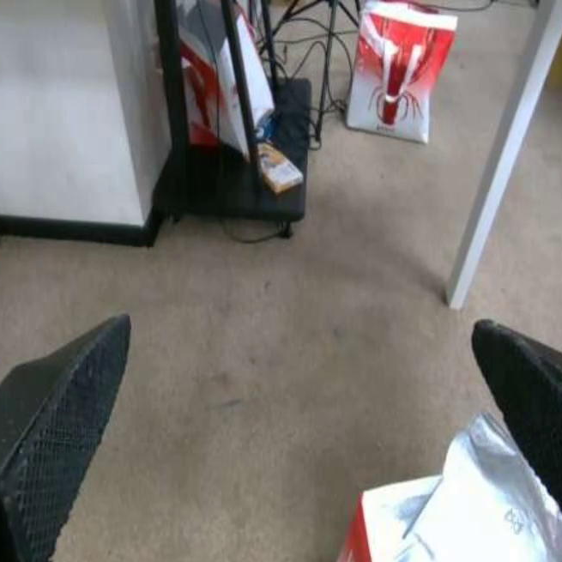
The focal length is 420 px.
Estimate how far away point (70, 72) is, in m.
0.904
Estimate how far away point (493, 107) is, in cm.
169.0
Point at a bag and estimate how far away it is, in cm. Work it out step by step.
Position in the image: (404, 44)
Opposite edges: (355, 60), (437, 77)
Size in the image = √((437 − 355)² + (77 − 60)²) = 84 px
Actual size ≈ 27.2 cm
Depth = focal length × actual size / size in the image = 420 × 27.2 / 84 = 136.0 cm
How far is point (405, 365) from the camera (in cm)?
92.0
